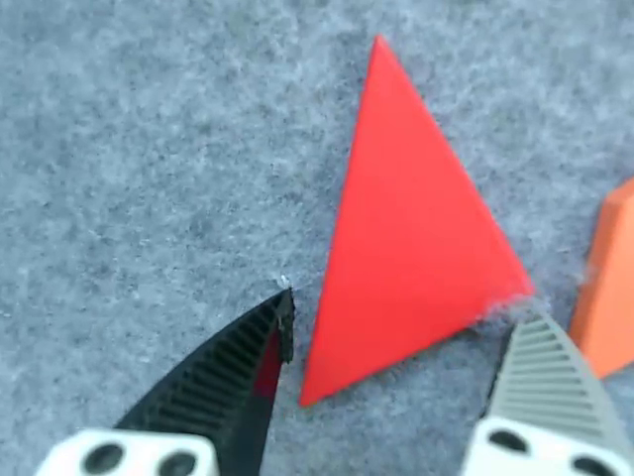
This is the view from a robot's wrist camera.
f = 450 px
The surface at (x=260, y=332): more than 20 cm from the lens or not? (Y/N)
N.
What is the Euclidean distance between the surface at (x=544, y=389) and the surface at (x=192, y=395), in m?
0.069 m.
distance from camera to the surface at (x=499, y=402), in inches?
3.3 in.
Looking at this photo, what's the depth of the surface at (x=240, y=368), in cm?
9.9 cm.
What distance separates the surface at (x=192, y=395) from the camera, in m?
0.090 m.
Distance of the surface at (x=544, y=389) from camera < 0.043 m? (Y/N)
N.
